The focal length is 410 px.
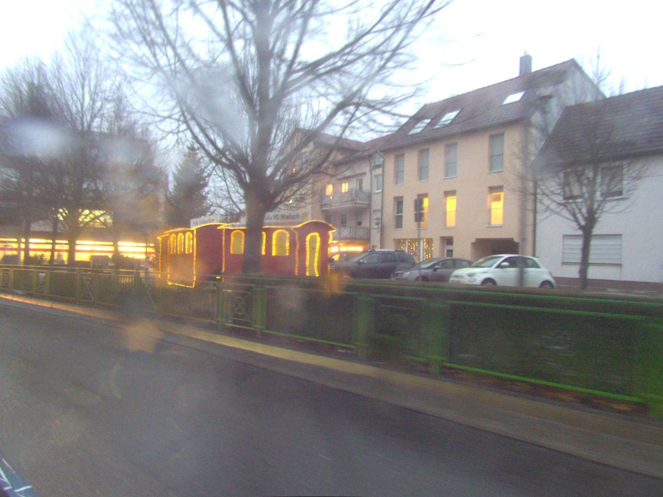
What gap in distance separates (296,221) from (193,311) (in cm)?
465

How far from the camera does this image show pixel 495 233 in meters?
23.4

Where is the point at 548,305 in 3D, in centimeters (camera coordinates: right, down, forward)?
(212, 54, 412)

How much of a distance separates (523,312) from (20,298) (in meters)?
13.9

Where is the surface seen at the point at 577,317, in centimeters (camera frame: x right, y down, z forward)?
(232, 63, 398)

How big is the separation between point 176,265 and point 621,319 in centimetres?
1342

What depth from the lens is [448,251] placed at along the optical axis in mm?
26766

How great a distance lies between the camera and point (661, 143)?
59.9ft

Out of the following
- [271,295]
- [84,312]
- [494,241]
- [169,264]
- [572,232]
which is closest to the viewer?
[271,295]

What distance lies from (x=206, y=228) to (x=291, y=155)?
21.9 feet

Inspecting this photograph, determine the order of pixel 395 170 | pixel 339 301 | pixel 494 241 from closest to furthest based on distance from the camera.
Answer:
pixel 339 301
pixel 494 241
pixel 395 170

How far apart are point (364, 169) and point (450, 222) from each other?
10.5 metres

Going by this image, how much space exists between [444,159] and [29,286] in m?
22.4

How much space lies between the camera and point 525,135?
5868 mm

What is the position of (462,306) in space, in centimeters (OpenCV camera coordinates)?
(145, 62, 465)

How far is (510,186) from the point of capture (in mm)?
22917

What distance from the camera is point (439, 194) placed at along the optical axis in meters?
26.2

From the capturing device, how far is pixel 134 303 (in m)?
9.02

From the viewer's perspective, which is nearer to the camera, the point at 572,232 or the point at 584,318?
the point at 584,318

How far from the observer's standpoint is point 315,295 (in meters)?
6.00

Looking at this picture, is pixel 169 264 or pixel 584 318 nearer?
pixel 584 318

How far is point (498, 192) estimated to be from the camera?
23.7 metres

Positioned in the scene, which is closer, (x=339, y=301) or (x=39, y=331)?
(x=339, y=301)
